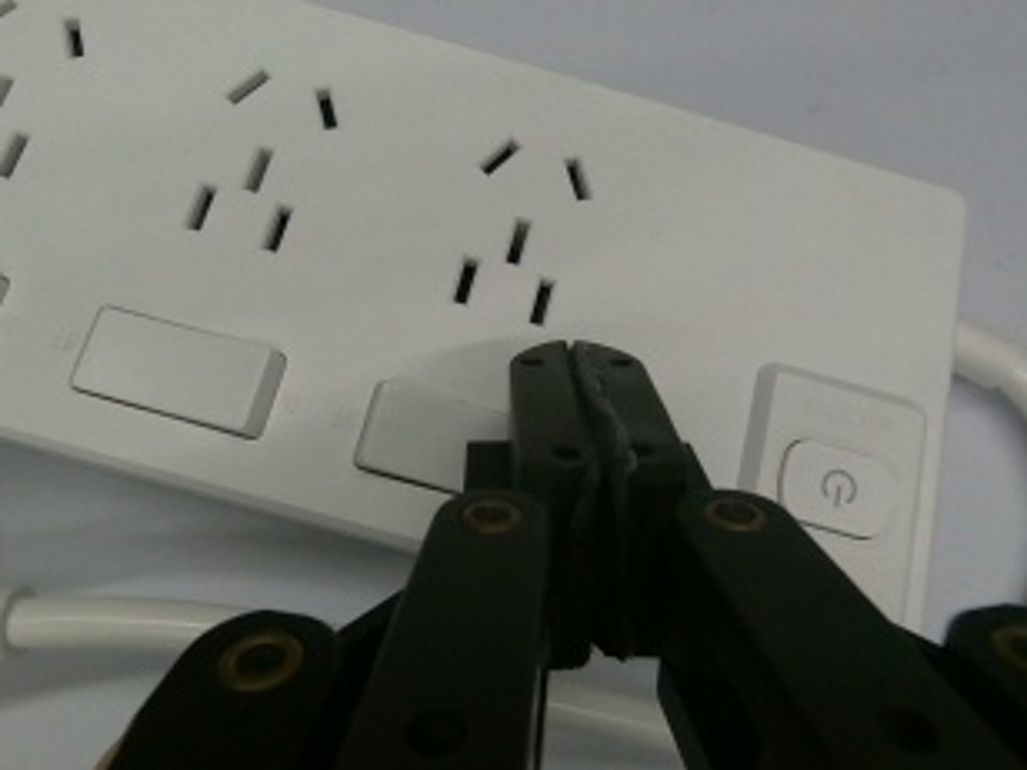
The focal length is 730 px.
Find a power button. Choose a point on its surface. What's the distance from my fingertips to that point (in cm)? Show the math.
Where the fingertips would meet: pixel (585, 413), depth ≈ 11.2 cm
Power button: pixel (835, 481), depth ≈ 11.2 cm
Forward = object depth - fingertip depth = 11.2 - 11.2 = 0.0 cm
Right of the fingertips ≈ 3.9 cm
Down from the fingertips ≈ 1.1 cm
Straight-line distance = sqrt(forward^2 + right^2 + down^2) = sqrt(0.0^2 + 3.9^2 + 1.1^2) = 4.1 cm
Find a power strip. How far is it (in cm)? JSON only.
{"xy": [208, 231], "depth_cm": 11.5}
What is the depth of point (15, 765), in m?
0.117
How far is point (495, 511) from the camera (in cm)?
7.5
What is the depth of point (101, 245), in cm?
11.3
